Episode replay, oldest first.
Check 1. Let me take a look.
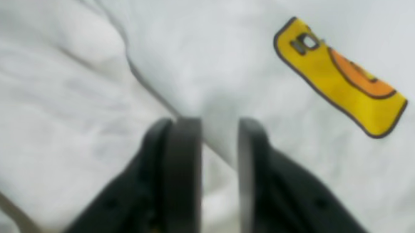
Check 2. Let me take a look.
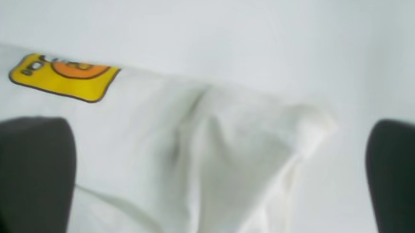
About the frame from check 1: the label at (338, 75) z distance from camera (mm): 212
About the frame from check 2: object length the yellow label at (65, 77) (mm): 79
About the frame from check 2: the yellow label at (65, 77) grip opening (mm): 28
